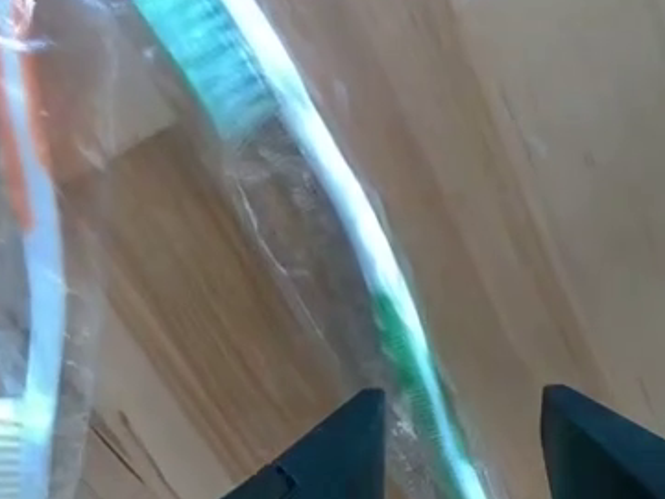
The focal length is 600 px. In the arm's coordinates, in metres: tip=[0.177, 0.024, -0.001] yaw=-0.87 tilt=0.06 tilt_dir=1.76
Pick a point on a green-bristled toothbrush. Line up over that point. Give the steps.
Green-bristled toothbrush: pixel (196, 6)
Spot straight below the gripper: (474, 382)
Error right in the picture ≈ -0.047 m
Error up in the picture ≈ 0.067 m
Picture right, in the arm's axes = (cos(yaw), sin(yaw)) = (cos(-0.87), sin(-0.87)) = (0.645, -0.764)
Picture up, in the arm's axes = (-sin(yaw), cos(yaw)) = (0.764, 0.645)
Move = error right × picture right + error up × picture up = -0.047 × (0.645, -0.764) + 0.067 × (0.764, 0.645) = (0.021, 0.079) m
New position = tip + move = (0.177, 0.024) + (0.021, 0.079) = (0.198, 0.103) m
Length of the move = √(0.021² + 0.079²) = 0.082 m
Lined up to begin with (within 0.02 m)? 0.082 ≥ 0.02, so no
